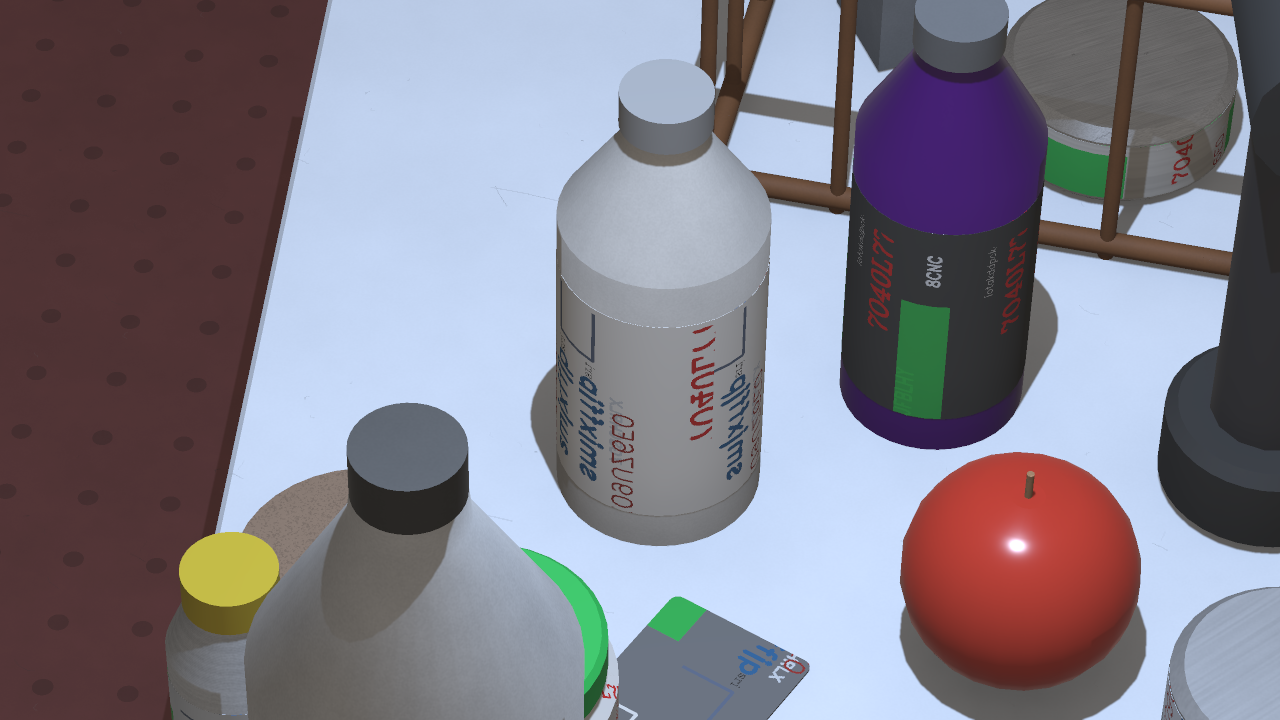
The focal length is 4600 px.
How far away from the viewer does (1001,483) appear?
4.778 feet

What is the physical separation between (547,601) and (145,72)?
167.4cm

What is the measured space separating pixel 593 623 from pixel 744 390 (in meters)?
0.164

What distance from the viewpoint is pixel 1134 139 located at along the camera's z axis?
1624 millimetres

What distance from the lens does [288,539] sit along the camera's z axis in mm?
1525

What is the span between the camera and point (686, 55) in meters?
1.700

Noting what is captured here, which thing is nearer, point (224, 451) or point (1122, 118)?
point (1122, 118)

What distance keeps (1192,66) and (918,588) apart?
0.281 m

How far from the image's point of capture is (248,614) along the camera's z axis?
54.08 inches

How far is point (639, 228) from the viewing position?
1440 mm

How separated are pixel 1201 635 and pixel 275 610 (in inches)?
12.48

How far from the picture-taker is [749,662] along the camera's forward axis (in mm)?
1494

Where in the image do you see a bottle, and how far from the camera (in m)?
[661,319], 1.453 m

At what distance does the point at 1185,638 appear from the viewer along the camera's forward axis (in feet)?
4.466

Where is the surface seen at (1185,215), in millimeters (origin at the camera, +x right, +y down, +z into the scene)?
(195, -52, 1644)

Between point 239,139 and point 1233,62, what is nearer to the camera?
point 1233,62

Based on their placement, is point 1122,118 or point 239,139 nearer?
point 1122,118

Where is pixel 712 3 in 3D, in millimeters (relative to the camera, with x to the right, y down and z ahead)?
(25, -123, 1585)
